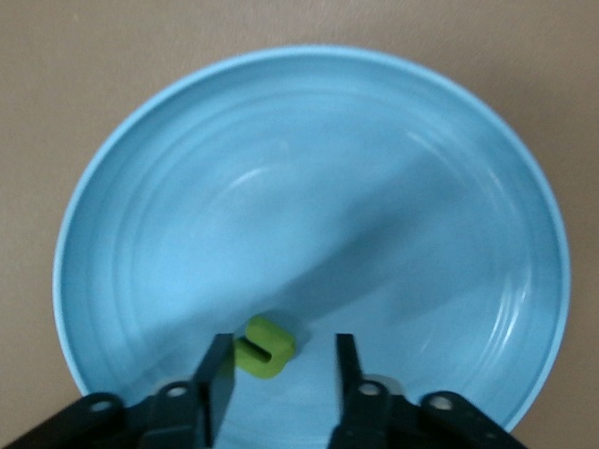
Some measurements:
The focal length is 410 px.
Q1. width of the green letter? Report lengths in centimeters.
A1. 2.1 centimeters

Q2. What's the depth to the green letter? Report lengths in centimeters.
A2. 17.1 centimeters

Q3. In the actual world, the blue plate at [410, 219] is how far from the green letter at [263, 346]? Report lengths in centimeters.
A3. 8.2 centimeters

